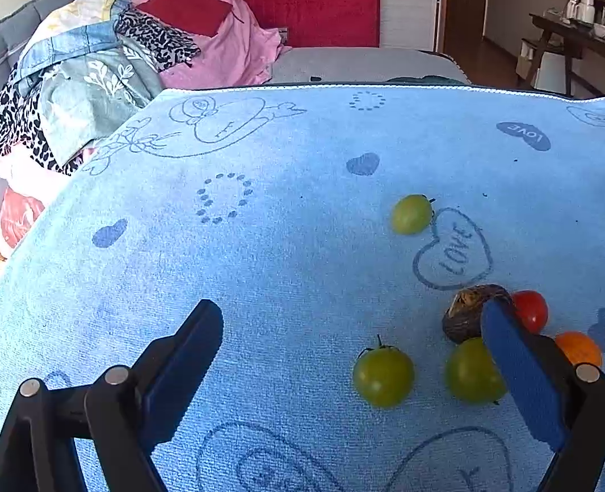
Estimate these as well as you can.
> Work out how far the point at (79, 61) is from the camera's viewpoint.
Maybe 29.7 inches.
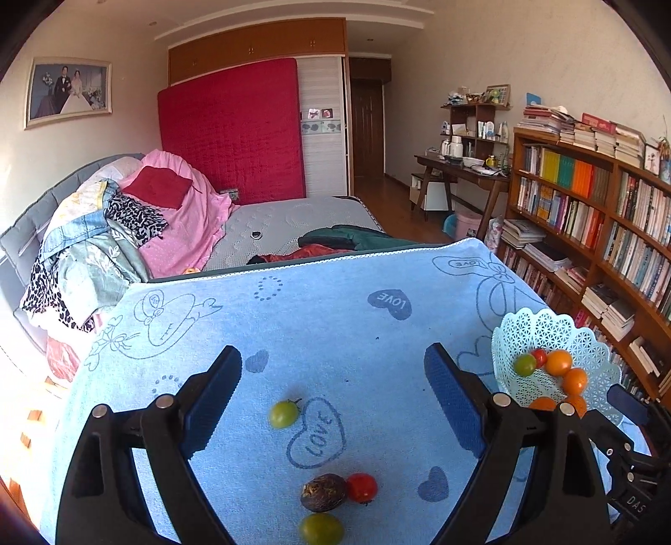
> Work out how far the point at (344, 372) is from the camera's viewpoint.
Maybe 11.3 inches.
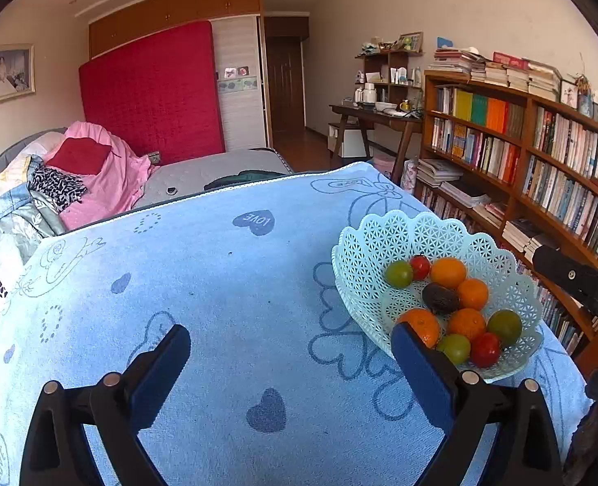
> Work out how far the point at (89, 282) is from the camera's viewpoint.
Maybe 10.3 inches.
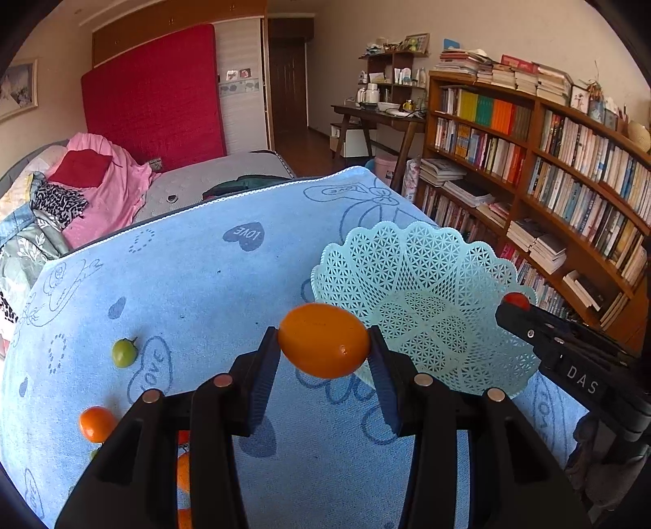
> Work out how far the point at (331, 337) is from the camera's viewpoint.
Maybe 4.1 inches.
